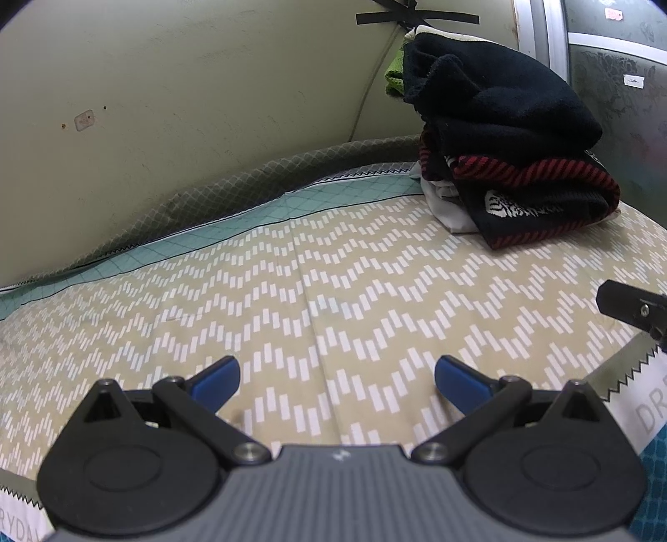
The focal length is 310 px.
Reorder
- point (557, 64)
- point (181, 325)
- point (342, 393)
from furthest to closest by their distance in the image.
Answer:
point (557, 64)
point (181, 325)
point (342, 393)

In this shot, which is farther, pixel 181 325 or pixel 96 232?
pixel 96 232

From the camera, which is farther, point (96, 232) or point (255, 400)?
point (96, 232)

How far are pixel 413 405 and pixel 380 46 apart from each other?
492 mm

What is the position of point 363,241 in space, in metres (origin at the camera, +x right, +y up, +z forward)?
(0.022, 0.045, 0.307)

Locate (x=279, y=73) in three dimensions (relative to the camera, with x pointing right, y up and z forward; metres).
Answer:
(-0.092, 0.311, 0.369)

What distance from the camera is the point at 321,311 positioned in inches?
9.24

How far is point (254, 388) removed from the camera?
0.612 feet

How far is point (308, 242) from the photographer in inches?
12.46

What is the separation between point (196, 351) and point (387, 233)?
0.702 ft

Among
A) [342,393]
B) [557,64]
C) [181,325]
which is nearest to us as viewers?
[342,393]

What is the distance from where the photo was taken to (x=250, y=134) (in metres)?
0.41

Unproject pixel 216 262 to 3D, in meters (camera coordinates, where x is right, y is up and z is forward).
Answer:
(-0.135, 0.026, 0.317)

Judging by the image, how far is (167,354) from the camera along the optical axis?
0.22 metres

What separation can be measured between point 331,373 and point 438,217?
212mm

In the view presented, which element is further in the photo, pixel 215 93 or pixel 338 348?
pixel 215 93

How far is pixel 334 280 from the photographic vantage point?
10.37 inches

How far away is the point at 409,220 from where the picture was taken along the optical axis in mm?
329

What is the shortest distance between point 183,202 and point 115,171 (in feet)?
0.45

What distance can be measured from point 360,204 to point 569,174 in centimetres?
24.5

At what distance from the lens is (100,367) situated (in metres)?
0.21

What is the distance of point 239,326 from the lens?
23.4 centimetres

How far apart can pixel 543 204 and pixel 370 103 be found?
31.4 cm
